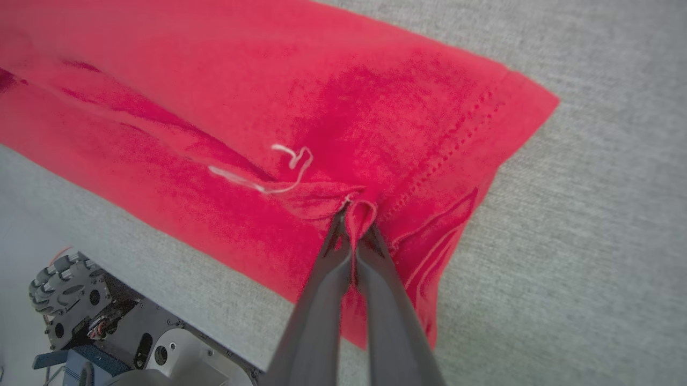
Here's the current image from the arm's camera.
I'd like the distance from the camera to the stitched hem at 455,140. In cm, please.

9.1cm

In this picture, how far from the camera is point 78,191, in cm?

16.4cm

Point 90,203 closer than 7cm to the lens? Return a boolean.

False

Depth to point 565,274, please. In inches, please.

3.5in

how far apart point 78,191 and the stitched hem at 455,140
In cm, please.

22.3cm

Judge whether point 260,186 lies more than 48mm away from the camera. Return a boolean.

True

